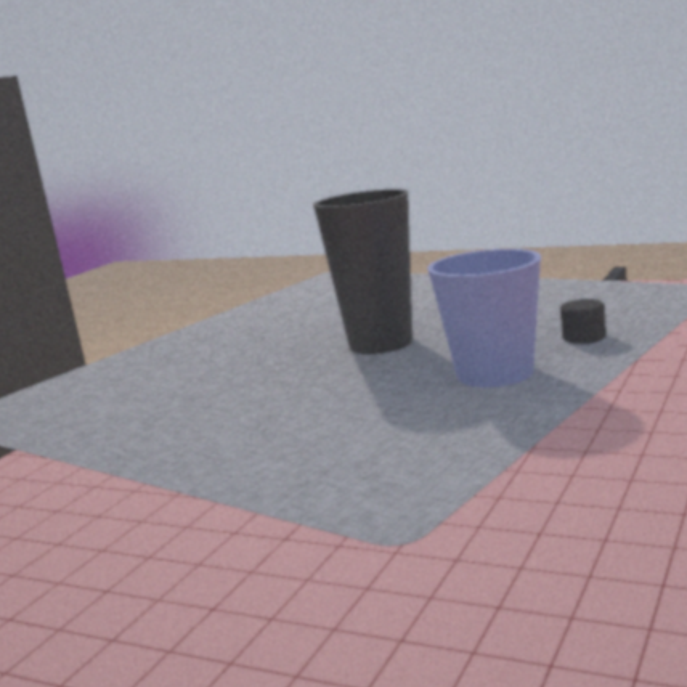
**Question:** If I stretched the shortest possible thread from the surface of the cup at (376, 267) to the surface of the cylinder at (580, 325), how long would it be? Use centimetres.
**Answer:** 11.2

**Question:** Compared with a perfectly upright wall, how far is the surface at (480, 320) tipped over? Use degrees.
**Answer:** 8

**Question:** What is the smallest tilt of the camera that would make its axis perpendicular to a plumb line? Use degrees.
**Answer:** 17

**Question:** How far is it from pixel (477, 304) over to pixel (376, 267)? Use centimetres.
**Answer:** 12.0

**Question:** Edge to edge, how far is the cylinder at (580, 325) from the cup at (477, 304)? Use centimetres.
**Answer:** 4.2

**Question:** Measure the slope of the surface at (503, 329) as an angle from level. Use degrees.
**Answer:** 82

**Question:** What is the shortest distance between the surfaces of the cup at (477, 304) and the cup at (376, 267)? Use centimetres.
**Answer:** 5.8

